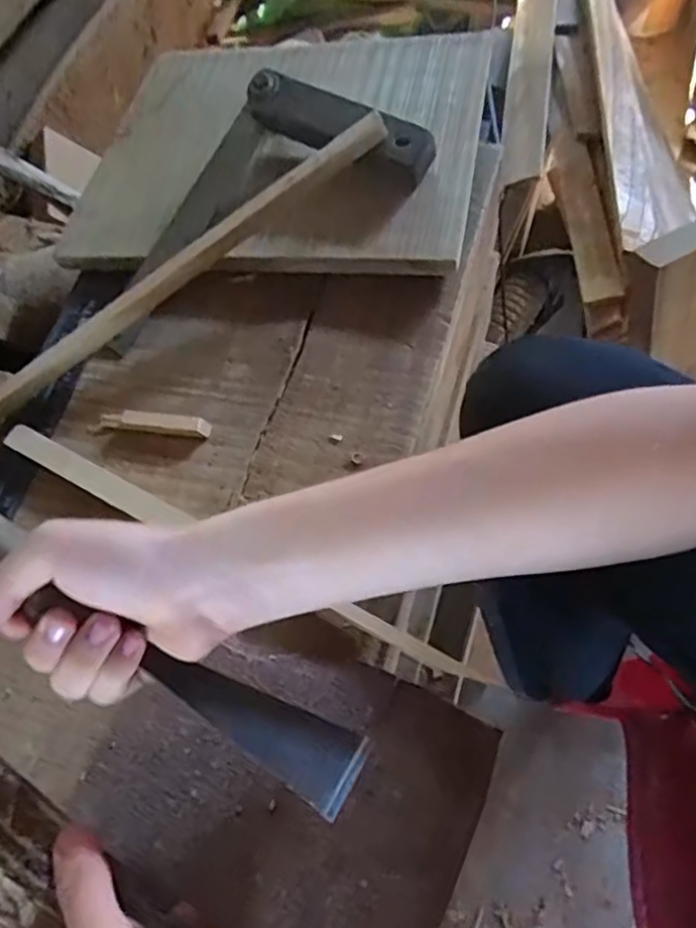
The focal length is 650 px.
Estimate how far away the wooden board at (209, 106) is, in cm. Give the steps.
Opposite edges: (100, 161), (475, 169)
True size ≈ 29.7 cm
Size in the image = sqrt((475 - 100)^2 + (169 - 161)^2) = 375 px
Depth = focal length * true size / size in the image = 650 * 29.7 / 375 = 51.5 cm
